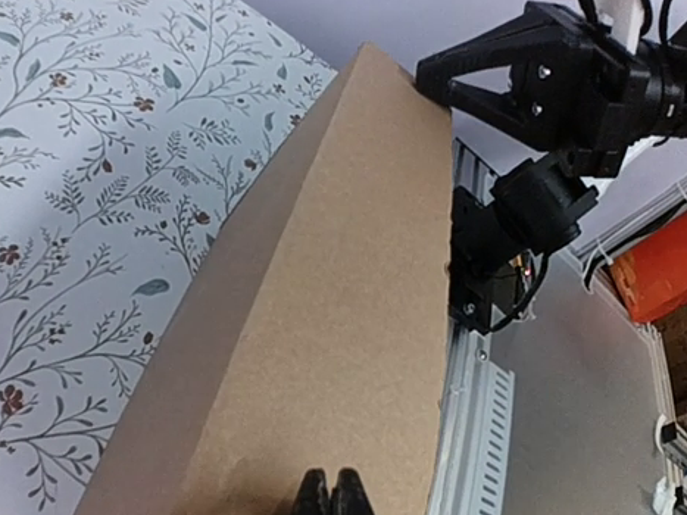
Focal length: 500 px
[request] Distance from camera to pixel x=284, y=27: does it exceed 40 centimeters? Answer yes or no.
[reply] Yes.
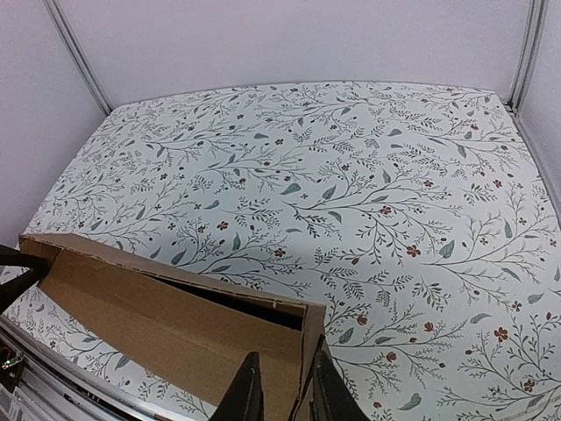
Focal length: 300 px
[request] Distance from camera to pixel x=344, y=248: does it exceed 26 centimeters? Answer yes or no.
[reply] Yes.
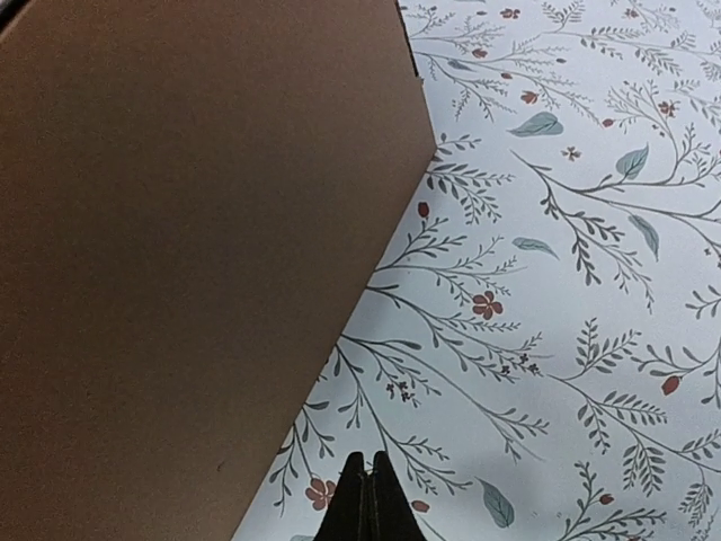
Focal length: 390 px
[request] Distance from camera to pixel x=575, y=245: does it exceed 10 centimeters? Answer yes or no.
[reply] Yes.
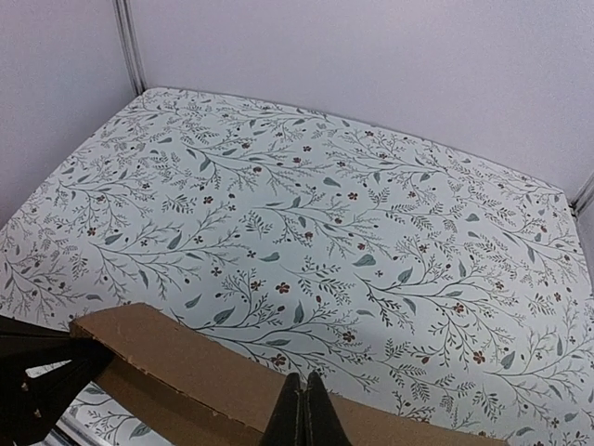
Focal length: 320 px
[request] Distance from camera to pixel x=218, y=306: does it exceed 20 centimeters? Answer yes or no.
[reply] Yes.
